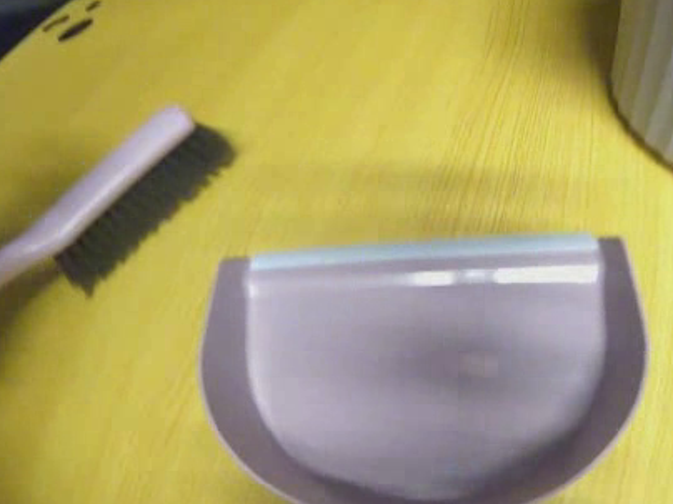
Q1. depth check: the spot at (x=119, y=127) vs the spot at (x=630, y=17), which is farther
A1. the spot at (x=119, y=127)

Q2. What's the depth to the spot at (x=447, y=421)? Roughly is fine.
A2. 7 in

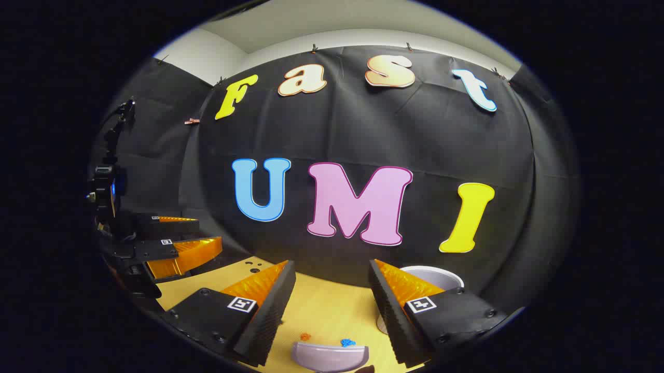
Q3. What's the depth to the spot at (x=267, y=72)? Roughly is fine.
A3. 24 in

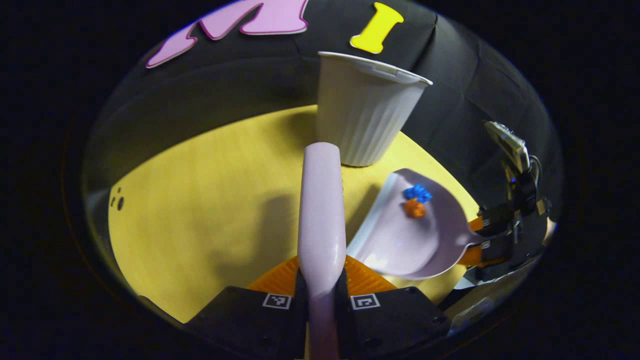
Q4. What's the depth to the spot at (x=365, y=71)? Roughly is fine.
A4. 6 in

